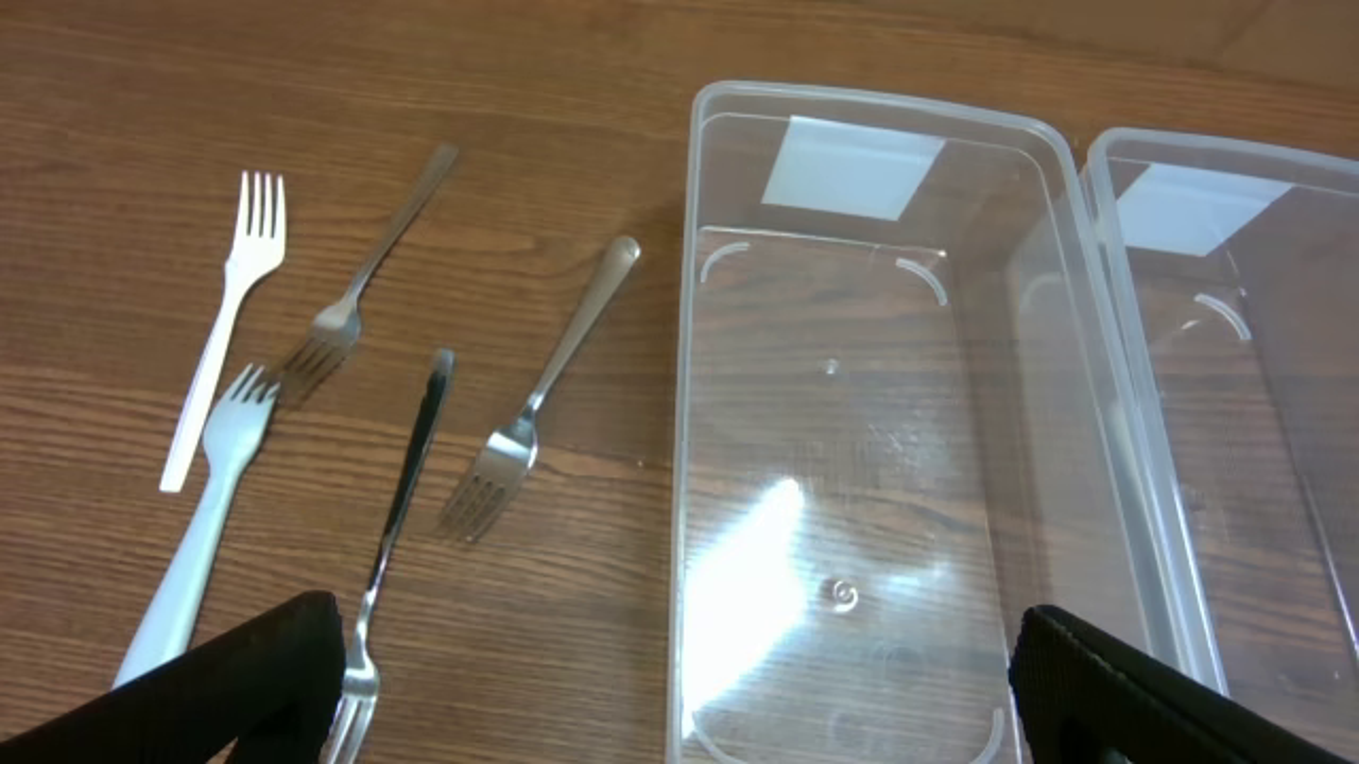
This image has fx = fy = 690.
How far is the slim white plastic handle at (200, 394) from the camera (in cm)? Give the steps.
Real size ≈ 11.4 cm
Opposite edges: (171, 491), (237, 276)
Size in the image = √((237 - 171)² + (491 - 276)²) = 225 px
Depth = focal length · real size / size in the image = 690 · 11.4 / 225 = 35.0 cm
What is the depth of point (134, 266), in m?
0.356
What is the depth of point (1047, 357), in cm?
35.2
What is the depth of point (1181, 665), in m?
0.241
